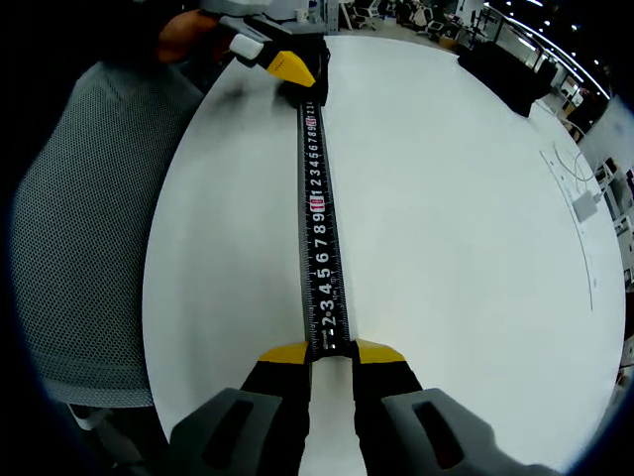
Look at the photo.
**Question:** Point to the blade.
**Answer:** x=319, y=228

